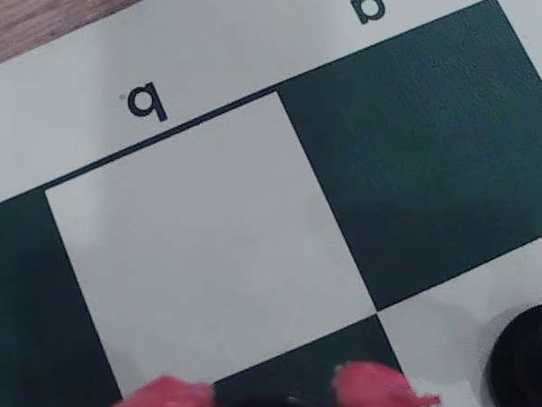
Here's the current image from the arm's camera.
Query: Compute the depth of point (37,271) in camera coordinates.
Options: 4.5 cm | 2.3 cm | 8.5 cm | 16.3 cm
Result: 16.3 cm
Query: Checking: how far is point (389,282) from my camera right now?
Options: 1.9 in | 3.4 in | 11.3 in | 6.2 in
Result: 6.2 in
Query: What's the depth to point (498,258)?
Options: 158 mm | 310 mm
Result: 158 mm
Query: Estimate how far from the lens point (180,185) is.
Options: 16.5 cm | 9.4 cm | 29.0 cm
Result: 16.5 cm
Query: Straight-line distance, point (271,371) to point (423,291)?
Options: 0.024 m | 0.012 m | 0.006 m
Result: 0.024 m
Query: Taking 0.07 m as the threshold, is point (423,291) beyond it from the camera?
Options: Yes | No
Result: Yes
